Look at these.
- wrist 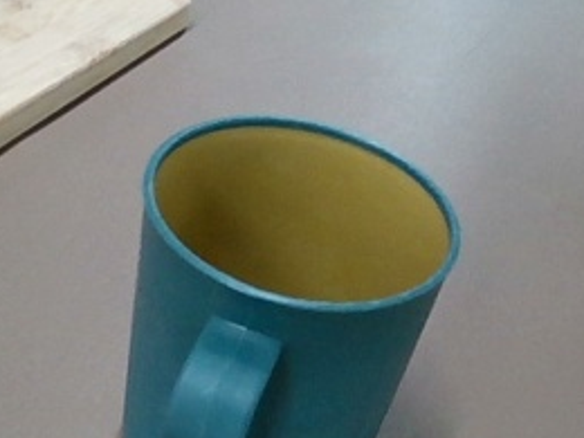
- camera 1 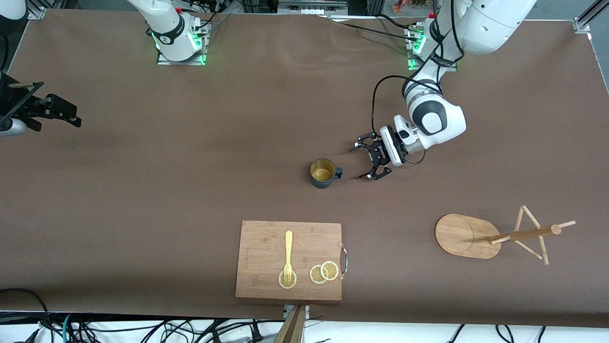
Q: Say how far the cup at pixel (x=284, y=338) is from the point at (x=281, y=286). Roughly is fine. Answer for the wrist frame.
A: 0.09 metres
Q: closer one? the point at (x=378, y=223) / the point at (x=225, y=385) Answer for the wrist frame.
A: The point at (x=225, y=385)
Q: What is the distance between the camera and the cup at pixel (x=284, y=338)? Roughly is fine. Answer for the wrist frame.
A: 0.19 metres
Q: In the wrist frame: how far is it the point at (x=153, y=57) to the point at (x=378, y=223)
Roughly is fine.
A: 0.26 metres
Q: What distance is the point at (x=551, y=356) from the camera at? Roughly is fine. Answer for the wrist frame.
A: 0.34 metres
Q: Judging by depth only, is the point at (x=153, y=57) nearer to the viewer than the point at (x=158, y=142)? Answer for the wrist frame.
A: No
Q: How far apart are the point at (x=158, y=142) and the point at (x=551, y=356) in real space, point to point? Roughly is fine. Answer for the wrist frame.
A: 0.20 metres
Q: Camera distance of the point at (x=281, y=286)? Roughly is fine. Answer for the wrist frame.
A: 0.28 metres
